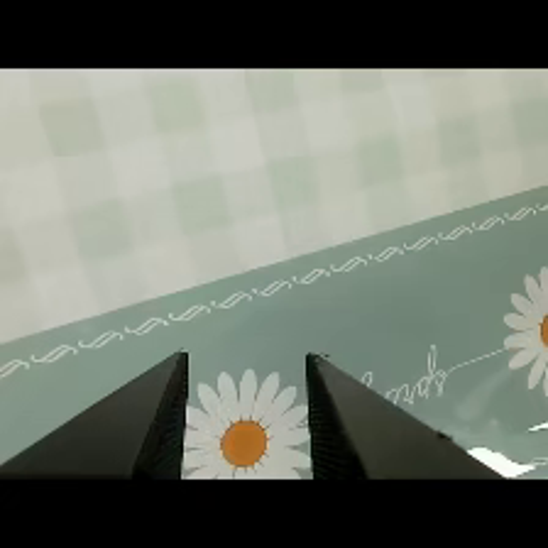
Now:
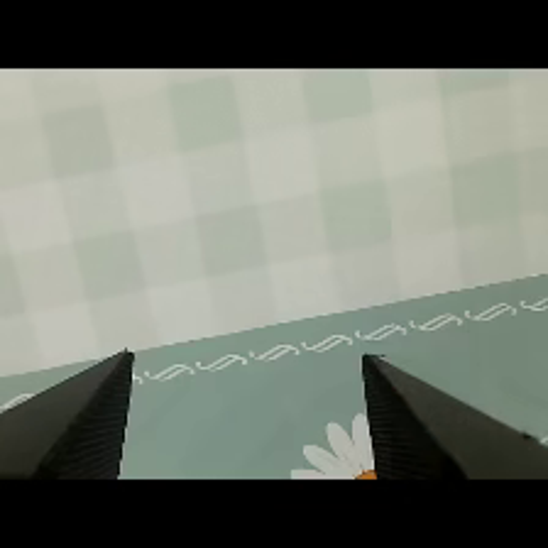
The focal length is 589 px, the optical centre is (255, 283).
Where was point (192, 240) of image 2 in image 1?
[67, 233]
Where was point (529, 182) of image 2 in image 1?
[325, 176]
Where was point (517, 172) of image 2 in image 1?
[315, 169]
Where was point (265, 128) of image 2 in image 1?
[123, 139]
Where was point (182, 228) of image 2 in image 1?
[57, 223]
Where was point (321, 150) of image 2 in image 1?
[170, 155]
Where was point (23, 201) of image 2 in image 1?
out of view
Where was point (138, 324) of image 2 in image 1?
[21, 312]
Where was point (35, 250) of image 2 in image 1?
out of view
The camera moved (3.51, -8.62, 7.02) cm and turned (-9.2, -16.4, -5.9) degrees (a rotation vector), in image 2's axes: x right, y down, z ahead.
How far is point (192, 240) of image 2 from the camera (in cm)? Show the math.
Same point in image 1: (67, 233)
Lens distortion: small
Corrected for the turn = (67, 233) rotated by (9.2, 16.4, 5.9) degrees = (250, 129)
Parallax in y = 129 − 240 = -111 px
Pixels from centre = 129 − 283 = -154 px
Depth = (focal length × move down − pixels from centre × move ahead) ÷ parallax = (589 × (-8.62) − (-154) × 7.02) ÷ (-111) = (-5077.18 − (-1081.08)) ÷ (-111) = -3996.1 ÷ (-111) = 36.0 cm
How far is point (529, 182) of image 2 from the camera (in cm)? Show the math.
Same point in image 1: (325, 176)
Lens distortion: small
Corrected for the turn = (325, 176) rotated by (9.2, 16.4, 5.9) degrees = (533, 79)
Parallax in y = 79 − 182 = -103 px
Pixels from centre = 79 − 283 = -204 px
Depth = (focal length × move down − pixels from centre × move ahead) ÷ parallax = (589 × (-8.62) − (-204) × 7.02) ÷ (-103) = (-5077.18 − (-1432.08)) ÷ (-103) = -3645.1 ÷ (-103) = 35.4 cm
